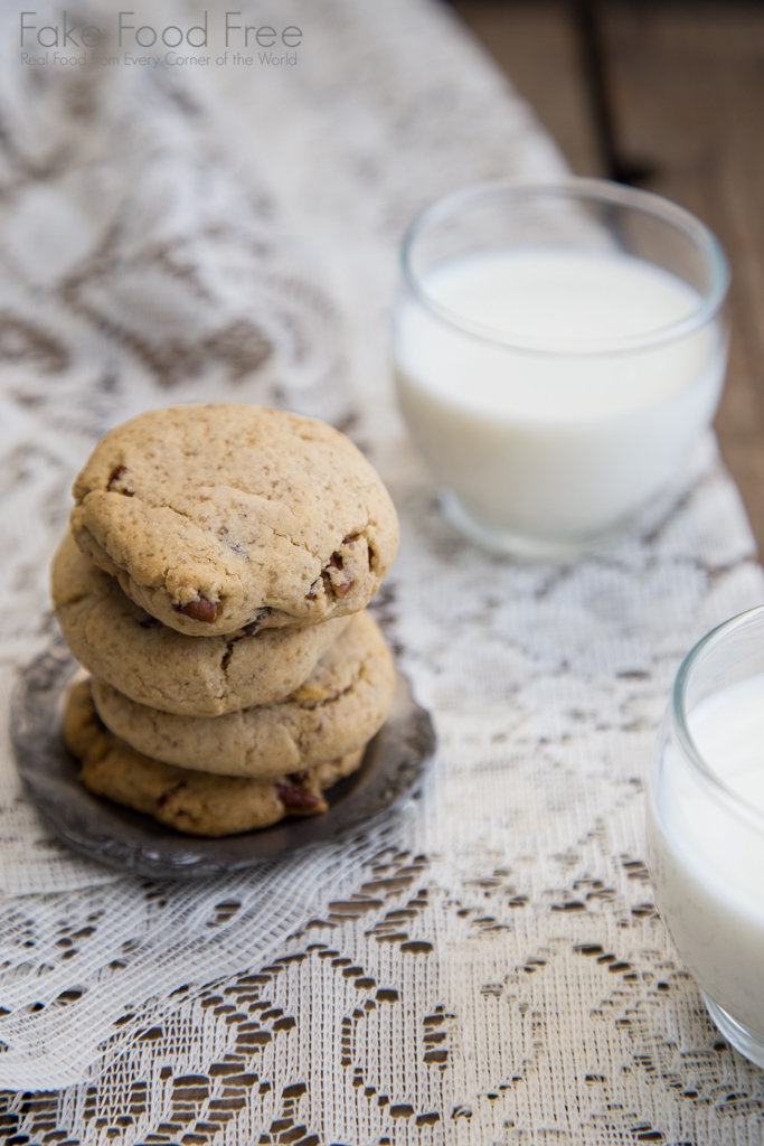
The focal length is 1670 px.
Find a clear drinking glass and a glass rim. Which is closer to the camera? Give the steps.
Clear drinking glass: at (558, 354), depth ≈ 43.8 cm
Glass rim: at (581, 194), depth ≈ 50.9 cm
Compare the depths: 43.8 < 50.9
Closer: clear drinking glass
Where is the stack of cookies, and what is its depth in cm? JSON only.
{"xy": [225, 614], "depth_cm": 34.4}
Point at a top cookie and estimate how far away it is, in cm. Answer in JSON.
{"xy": [236, 518], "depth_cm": 35.2}
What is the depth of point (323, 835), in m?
0.38
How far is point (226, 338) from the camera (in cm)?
54.5
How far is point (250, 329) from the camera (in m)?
0.55
